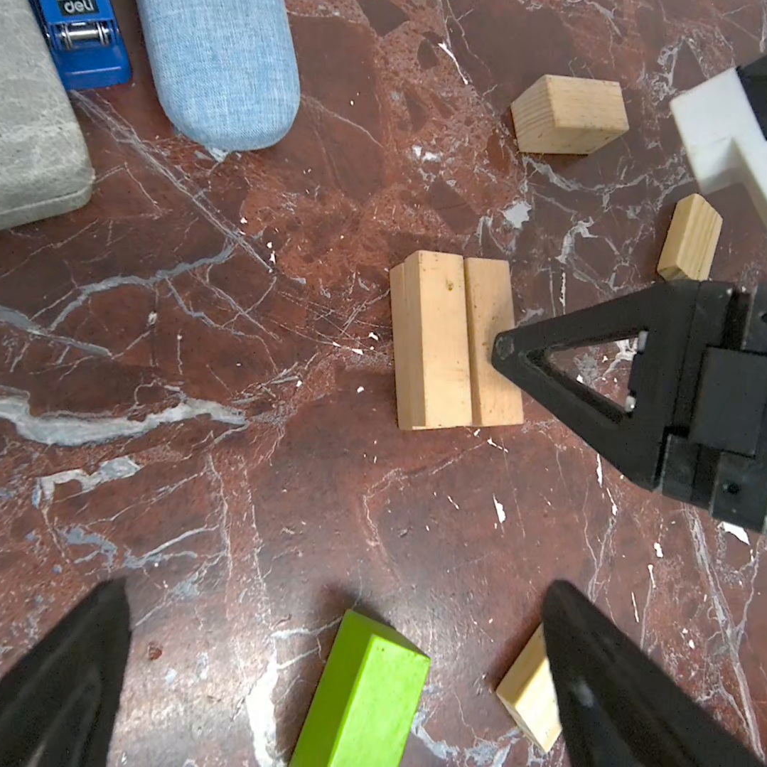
In the direction the fingers point, how far is the pale tan wood block near (497, 401) ahead of the jaws in centimetres?
12.6
Check whether the end effector's approach axis comes within 4 cm of the pale tan wood block near (497, 401). (Y/N)
N.
Is the numbered tan block near (526, 691) beyond where the jaws end up after a 10 cm advance along their pointing direction? (Y/N)
N.
My fingers vs the numbered tan block near (526, 691): how far apart, left to right in centimetres? Use signs: + is left.
-8.9
From the camera's perspective on the wrist, up or down to point at the green block near (355, 733)?
down
